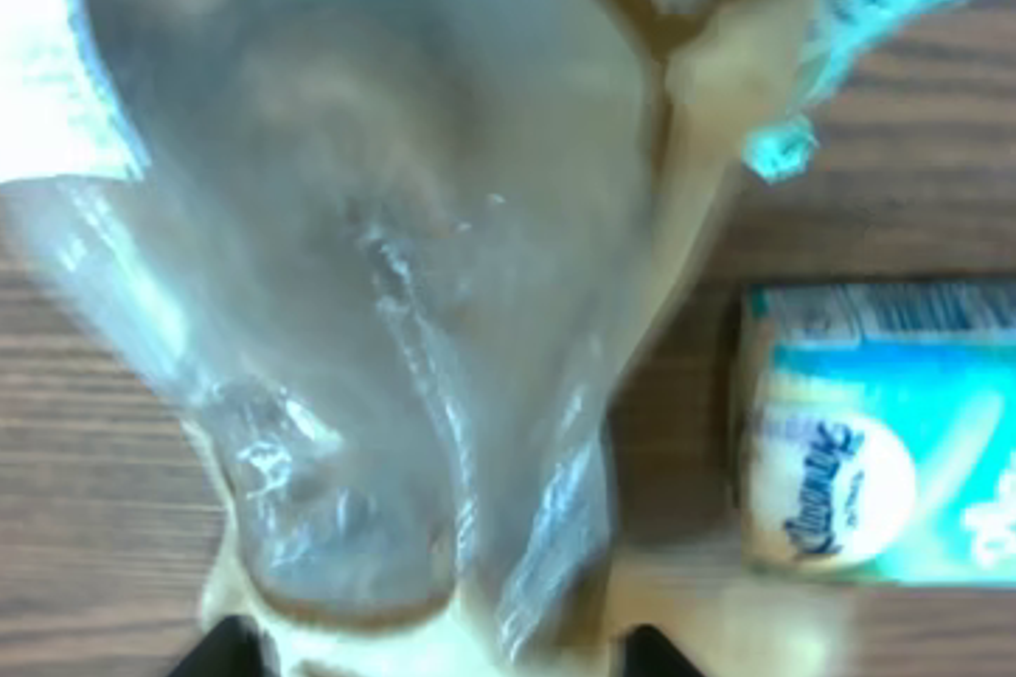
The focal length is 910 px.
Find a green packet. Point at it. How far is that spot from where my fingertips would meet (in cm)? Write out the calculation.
Where the fingertips would meet: at (461, 670), depth ≈ 9.5 cm
Green packet: at (980, 414), depth ≈ 14.3 cm
Ahead = object depth - fingertip depth = 14.3 - 9.5 = 4.8 cm
Right of the fingertips ≈ 8.2 cm
Down from the fingertips ≈ -2.2 cm
Total distance = √(ahead² + right² + down²) = √(4.8² + 8.2² + (-2.2)²) = 9.8 cm
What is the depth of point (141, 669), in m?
0.236
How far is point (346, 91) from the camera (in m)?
0.140
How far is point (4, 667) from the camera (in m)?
0.240
